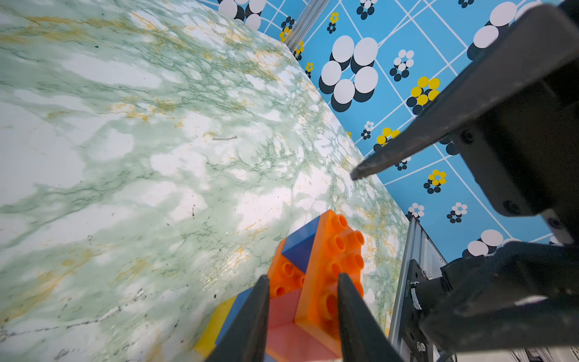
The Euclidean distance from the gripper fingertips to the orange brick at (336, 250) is 0.026 m.
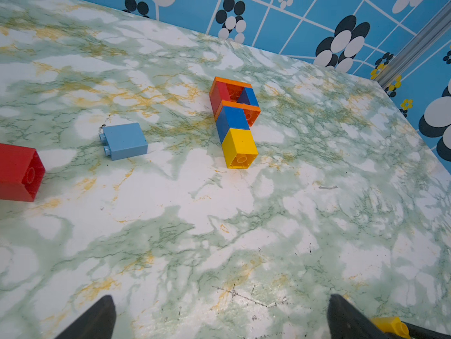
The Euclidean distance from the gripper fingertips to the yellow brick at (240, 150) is 0.202 m.
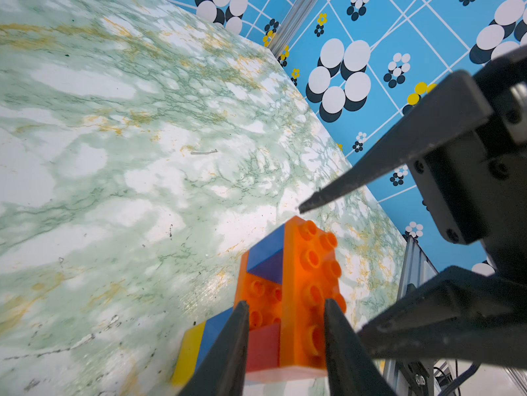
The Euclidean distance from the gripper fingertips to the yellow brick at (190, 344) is 0.108 m.
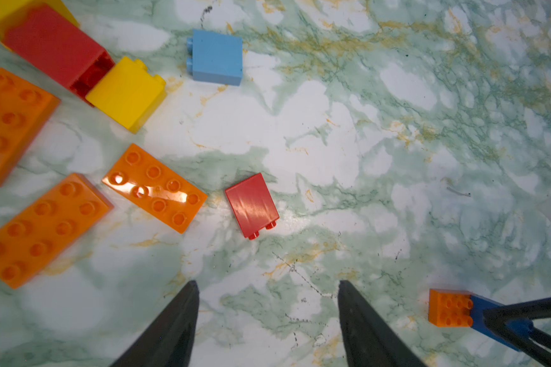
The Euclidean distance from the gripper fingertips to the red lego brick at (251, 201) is 0.078 m.
